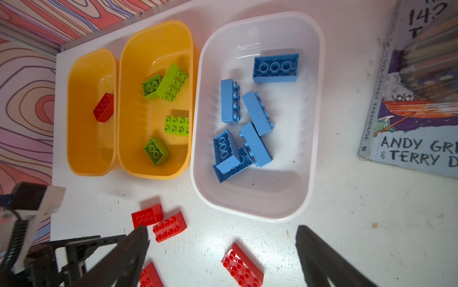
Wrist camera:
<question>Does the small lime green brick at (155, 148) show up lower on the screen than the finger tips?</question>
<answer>no</answer>
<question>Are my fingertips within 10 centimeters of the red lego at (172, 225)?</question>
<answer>no</answer>
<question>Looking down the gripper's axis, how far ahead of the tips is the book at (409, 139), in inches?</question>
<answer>4</answer>
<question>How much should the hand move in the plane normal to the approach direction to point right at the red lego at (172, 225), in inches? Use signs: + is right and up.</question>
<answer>[-3, -7]</answer>
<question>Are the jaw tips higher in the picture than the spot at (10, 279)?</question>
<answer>yes</answer>
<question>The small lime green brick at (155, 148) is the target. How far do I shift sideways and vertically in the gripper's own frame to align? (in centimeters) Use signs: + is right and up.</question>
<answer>[-13, -7]</answer>
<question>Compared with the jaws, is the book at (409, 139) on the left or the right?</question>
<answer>right</answer>
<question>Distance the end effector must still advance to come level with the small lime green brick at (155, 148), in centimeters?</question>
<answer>22</answer>
